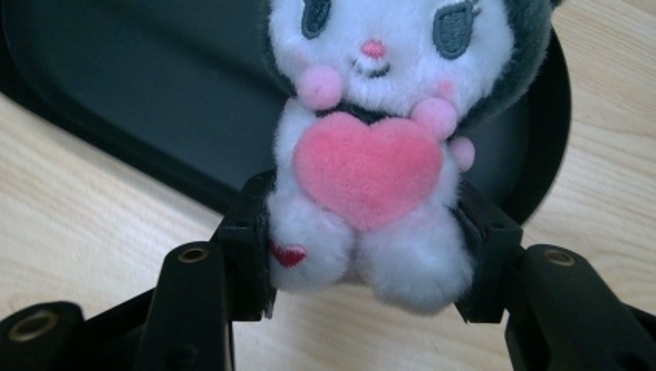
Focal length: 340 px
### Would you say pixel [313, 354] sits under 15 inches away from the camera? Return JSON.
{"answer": true}

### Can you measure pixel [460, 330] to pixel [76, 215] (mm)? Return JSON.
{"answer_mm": 204}

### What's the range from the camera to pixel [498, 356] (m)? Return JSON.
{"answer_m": 0.164}

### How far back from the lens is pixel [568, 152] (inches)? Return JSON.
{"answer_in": 6.7}

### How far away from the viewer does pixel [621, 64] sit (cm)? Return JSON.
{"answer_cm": 17.3}

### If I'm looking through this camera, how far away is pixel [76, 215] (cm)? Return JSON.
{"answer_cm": 17.3}

